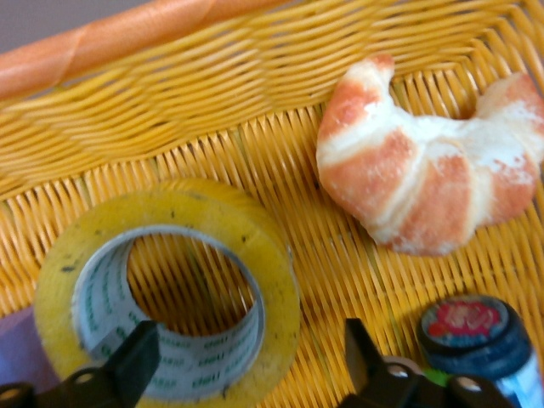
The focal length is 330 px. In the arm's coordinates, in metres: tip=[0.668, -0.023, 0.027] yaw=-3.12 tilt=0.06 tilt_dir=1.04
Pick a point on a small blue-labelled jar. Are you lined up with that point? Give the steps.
Small blue-labelled jar: at (473, 335)
Where the gripper would land: (252, 325)
Gap right in the image ~ 0.107 m
Gap up in the image ~ -0.004 m
Image right, in the arm's axes = (cos(yaw), sin(yaw)) = (cos(-3.12), sin(-3.12)) = (-1.000, -0.022)
Image up, in the arm's axes = (-sin(yaw), cos(yaw)) = (0.022, -1.000)
Move = gap right * image right + gap up * image up = 0.107 * (-1.000, -0.022) + (-0.004) * (0.022, -1.000) = (-0.107, 0.002) m
Target = tip + move = (0.668, -0.023) + (-0.107, 0.002) = (0.561, -0.021) m
Length of the move = sqrt((-0.107)**2 + 0.002**2) = 0.107 m
Lined up (within 0.02 m)? 0.107 >= 0.02, so no
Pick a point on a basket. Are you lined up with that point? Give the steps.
Basket: at (218, 97)
Where the gripper would land: (252, 325)
Gap right in the image ~ -0.012 m
Gap up in the image ~ 0.108 m
Image right, in the arm's axes = (cos(yaw), sin(yaw)) = (cos(-3.12), sin(-3.12)) = (-1.000, -0.022)
Image up, in the arm's axes = (-sin(yaw), cos(yaw)) = (0.022, -1.000)
Move = gap right * image right + gap up * image up = -0.012 * (-1.000, -0.022) + 0.108 * (0.022, -1.000) = (0.014, -0.108) m
Target = tip + move = (0.668, -0.023) + (0.014, -0.108) = (0.682, -0.131) m
Length of the move = sqrt(0.014**2 + (-0.108)**2) = 0.109 m
Lined up (within 0.02 m)? 0.109 >= 0.02, so no
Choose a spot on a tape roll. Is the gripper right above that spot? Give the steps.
Tape roll: at (86, 308)
Where the gripper would land: (252, 325)
Gap right in the image ~ -0.073 m
Gap up in the image ~ 0.017 m
Image right, in the arm's axes = (cos(yaw), sin(yaw)) = (cos(-3.12), sin(-3.12)) = (-1.000, -0.022)
Image up, in the arm's axes = (-sin(yaw), cos(yaw)) = (0.022, -1.000)
Move = gap right * image right + gap up * image up = -0.073 * (-1.000, -0.022) + 0.017 * (0.022, -1.000) = (0.073, -0.015) m
Target = tip + move = (0.668, -0.023) + (0.073, -0.015) = (0.741, -0.038) m
Length of the move = sqrt(0.073**2 + (-0.015)**2) = 0.075 m
Lined up (within 0.02 m)? 0.075 >= 0.02, so no
